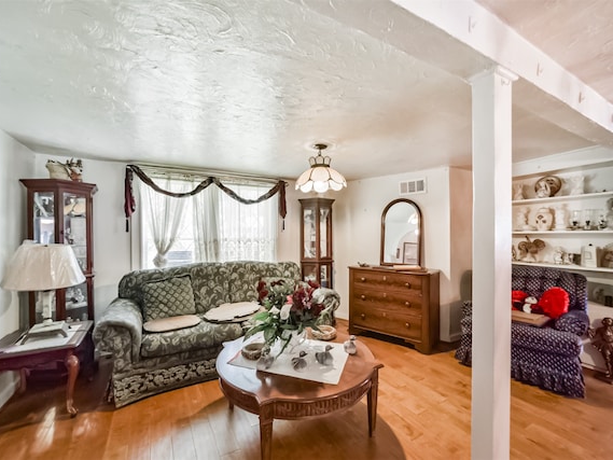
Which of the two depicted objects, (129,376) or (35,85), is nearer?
(35,85)

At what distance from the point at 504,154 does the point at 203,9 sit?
1.33m

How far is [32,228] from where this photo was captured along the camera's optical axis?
8.24 feet

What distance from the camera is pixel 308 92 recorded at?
1.63 metres

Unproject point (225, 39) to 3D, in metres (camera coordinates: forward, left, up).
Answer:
(1.17, 0.35, 0.82)

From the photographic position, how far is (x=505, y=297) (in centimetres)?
119

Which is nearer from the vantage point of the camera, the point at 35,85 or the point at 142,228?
the point at 35,85

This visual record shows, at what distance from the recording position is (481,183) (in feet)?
3.88

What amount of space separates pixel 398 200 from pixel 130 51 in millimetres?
3479

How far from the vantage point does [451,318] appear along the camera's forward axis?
11.5 ft

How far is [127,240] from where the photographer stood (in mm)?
3243

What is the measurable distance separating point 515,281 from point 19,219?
507 cm

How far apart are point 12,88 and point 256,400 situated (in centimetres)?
228

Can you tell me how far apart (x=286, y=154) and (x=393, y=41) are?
2090 mm

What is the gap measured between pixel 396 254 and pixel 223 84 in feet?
10.5

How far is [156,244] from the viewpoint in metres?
3.33

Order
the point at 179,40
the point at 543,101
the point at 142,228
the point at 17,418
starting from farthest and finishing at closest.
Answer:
the point at 142,228, the point at 17,418, the point at 543,101, the point at 179,40

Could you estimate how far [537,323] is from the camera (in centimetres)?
257

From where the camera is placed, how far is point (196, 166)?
3488mm

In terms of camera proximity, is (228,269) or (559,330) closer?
(559,330)

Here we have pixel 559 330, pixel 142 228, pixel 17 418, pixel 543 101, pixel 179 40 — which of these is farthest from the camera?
pixel 142 228

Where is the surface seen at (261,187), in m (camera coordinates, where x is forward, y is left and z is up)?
(4.06, 0.68, 0.63)

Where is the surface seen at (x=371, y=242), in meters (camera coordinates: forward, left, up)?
(4.31, -1.01, -0.20)
